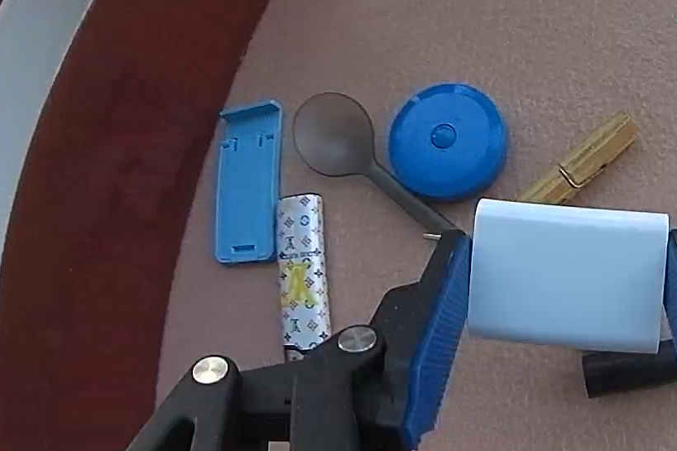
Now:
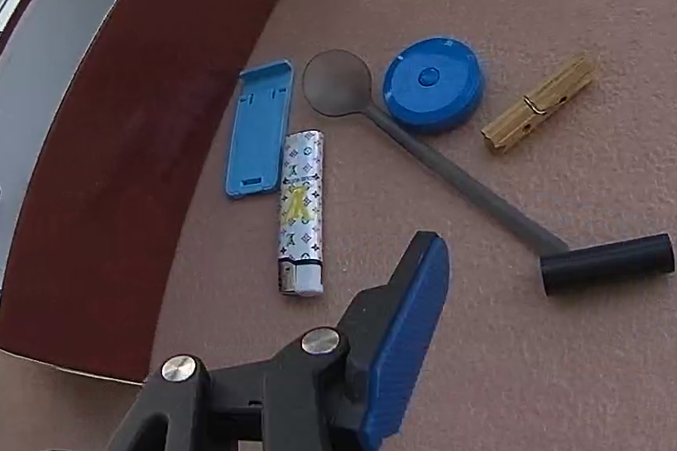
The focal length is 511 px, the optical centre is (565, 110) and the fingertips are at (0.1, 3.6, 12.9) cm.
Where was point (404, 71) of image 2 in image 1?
[413, 126]
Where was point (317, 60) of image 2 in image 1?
[310, 105]
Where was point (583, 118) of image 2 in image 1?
[625, 188]
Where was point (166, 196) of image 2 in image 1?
[150, 256]
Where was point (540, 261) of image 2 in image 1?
[581, 357]
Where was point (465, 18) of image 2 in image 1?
[481, 54]
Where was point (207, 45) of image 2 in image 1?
[183, 76]
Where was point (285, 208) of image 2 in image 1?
[285, 288]
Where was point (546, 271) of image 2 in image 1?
[589, 368]
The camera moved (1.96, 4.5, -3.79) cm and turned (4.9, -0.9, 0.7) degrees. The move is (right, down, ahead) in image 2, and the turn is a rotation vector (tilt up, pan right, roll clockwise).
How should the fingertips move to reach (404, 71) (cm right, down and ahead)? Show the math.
Match in image 1: (413, 126)
Lens distortion: small
Without the rotation = (413, 126) rotated by (-4.9, 0.9, -0.7) degrees = (421, 172)
Shift in y = 172 - 71 = 101 px
Pixels from centre = 172 - 110 = 62 px
Depth = (focal length * move down - pixels from centre * move ahead) / shift = (511 * 4.5 - 62 * (-3.79)) / 101 = (2299.5 - (-234.98)) / 101 = 2534.48 / 101 = 25.1 cm
Right of the camera: about -8.2 cm
Down from the camera: about -2.0 cm
Offset = (right, down, depth) - fingertips = (-8.2, -2.0, 25.1) - (0.1, 3.6, 12.9) = (-8.3, -5.6, 12.2) cm
Between the fingers? no
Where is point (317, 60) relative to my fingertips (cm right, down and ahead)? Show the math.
Match in image 1: (310, 105)
Lens distortion: significant, but it mostly cancels in the depth
Without the rotation = (310, 105) rotated by (-4.9, 0.9, -0.7) degrees = (319, 152)
Shift in y = 152 - 60 = 92 px
Pixels from centre = 152 - 110 = 42 px
Depth = (focal length * move down - pixels from centre * move ahead) / shift = (511 * 4.5 - 42 * (-3.79)) / 92 = (2299.5 - (-159.18)) / 92 = 2458.68 / 92 = 26.7 cm
Right of the camera: about -14.2 cm
Down from the camera: about -2.9 cm
Offset = (right, down, depth) - fingertips = (-14.2, -2.9, 26.7) - (0.1, 3.6, 12.9) = (-14.3, -6.5, 13.8) cm
Between the fingers? no
